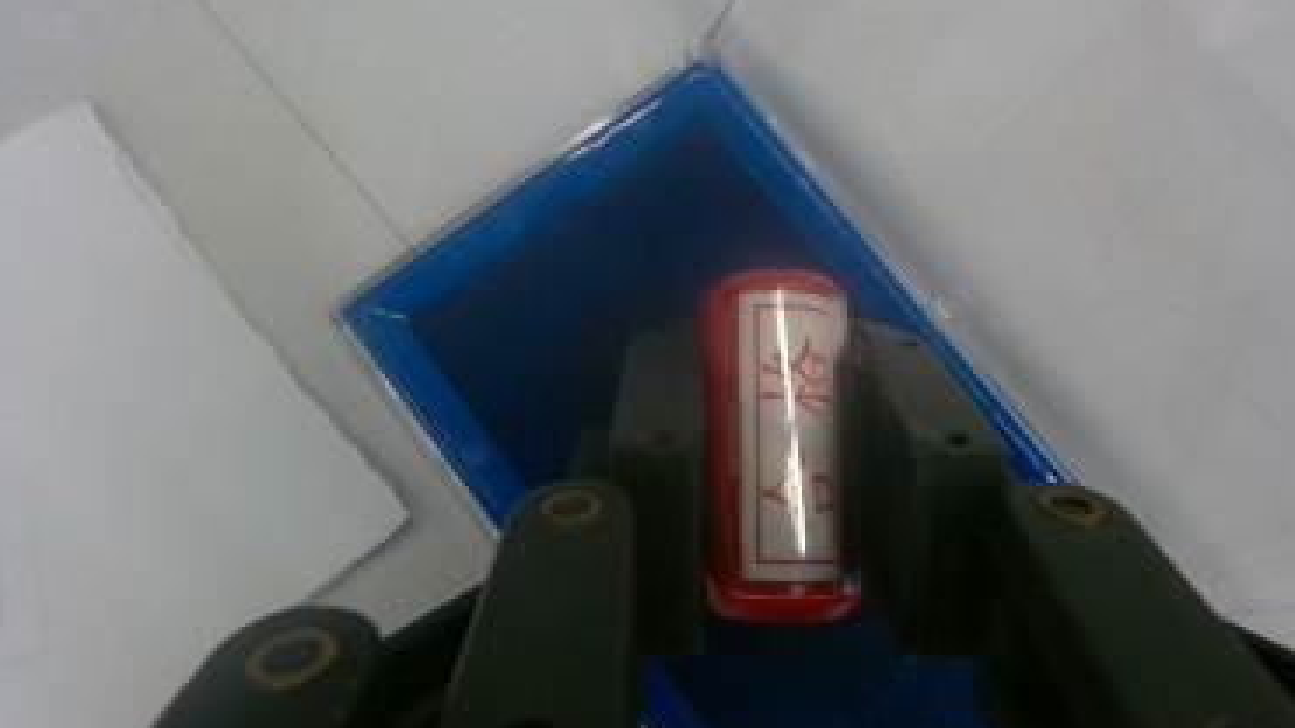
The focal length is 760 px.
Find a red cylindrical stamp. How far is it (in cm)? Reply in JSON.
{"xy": [771, 316], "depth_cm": 9.6}
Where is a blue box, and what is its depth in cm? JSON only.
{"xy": [677, 201], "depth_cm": 13.9}
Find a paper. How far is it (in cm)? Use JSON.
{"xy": [173, 495], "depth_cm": 13.7}
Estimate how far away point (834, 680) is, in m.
0.126
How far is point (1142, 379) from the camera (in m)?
0.154
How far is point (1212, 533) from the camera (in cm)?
15.0
